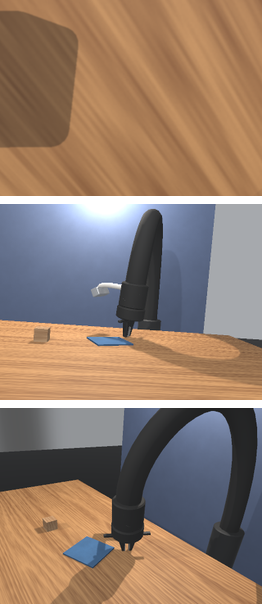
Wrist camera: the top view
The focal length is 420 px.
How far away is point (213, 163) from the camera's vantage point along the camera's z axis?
120 millimetres

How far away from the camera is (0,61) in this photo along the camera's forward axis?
108 millimetres

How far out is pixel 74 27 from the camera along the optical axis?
10.6 cm

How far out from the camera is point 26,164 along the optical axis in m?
0.119

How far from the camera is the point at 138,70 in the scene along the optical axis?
0.110 metres

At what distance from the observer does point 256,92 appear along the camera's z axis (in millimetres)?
112
